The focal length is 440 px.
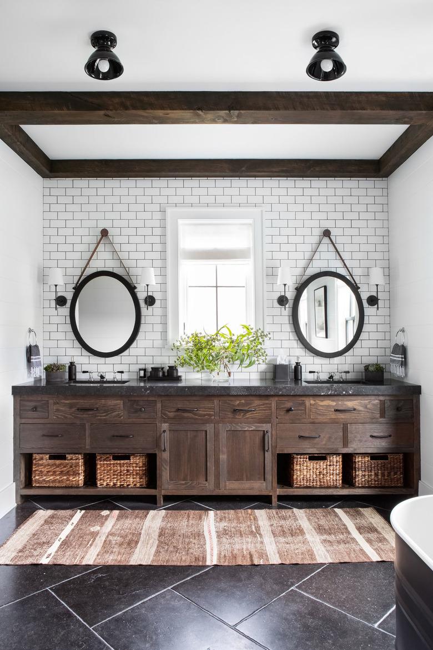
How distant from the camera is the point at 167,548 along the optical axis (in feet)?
9.61

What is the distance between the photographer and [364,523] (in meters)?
3.28

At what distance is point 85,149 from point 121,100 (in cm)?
109

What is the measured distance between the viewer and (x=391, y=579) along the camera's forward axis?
2.58 metres

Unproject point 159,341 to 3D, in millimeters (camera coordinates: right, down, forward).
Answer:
(-565, 168, 4387)

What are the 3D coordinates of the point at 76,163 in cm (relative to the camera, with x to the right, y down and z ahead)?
(-136, -156, 427)

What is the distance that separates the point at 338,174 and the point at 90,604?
4007mm

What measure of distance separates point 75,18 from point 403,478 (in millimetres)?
4071

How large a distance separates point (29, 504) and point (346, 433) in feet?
8.92

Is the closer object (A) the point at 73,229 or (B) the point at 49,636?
(B) the point at 49,636

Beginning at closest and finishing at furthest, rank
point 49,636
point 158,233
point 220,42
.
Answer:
point 49,636 → point 220,42 → point 158,233

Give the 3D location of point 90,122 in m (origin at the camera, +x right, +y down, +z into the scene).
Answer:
(-0.93, -1.49, 3.26)

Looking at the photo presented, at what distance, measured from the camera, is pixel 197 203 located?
4426 millimetres

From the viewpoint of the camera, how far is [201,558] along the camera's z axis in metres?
2.80

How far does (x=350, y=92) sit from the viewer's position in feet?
10.2

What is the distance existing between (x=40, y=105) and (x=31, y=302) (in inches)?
70.0

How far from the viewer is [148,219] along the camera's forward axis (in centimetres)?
443

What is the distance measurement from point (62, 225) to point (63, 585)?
126 inches

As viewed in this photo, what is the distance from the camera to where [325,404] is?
3691mm

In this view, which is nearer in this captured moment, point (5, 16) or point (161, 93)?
point (5, 16)

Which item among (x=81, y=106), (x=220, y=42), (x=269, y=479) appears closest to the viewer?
(x=220, y=42)

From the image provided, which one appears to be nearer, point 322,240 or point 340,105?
point 340,105

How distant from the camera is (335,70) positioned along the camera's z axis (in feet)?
8.36
